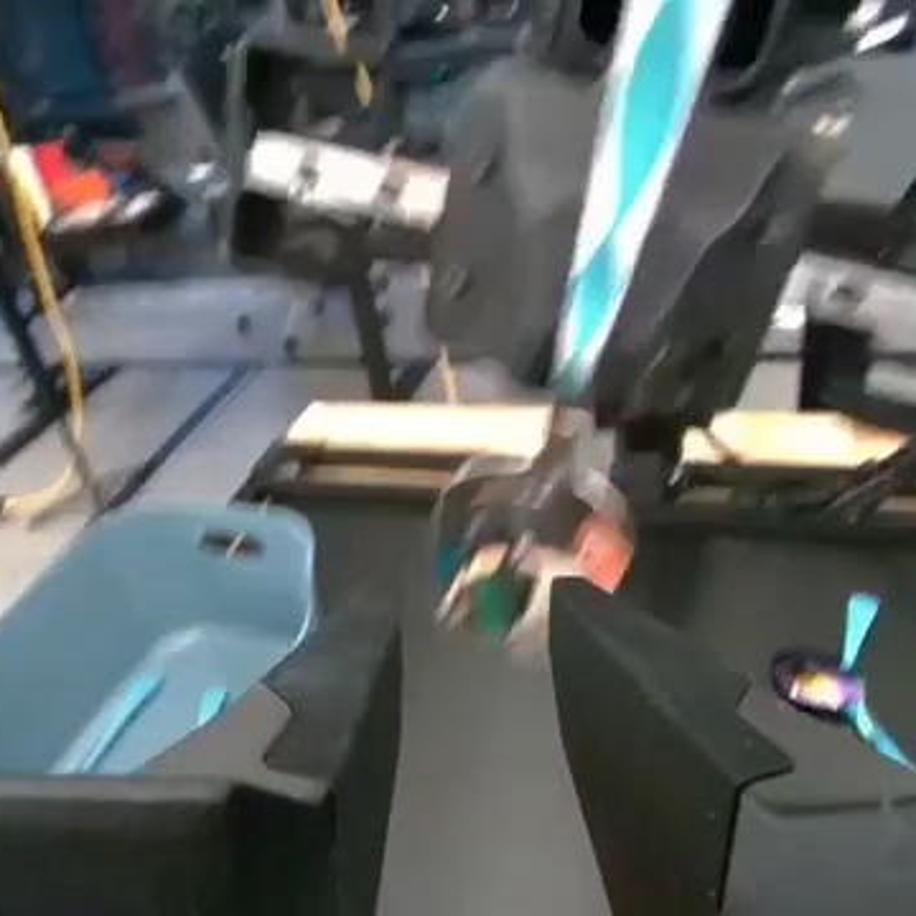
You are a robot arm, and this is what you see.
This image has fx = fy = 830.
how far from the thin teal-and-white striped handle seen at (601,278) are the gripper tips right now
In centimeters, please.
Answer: 4.6 cm
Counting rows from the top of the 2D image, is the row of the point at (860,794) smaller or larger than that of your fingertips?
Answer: larger
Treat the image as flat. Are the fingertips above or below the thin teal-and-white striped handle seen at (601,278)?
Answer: below
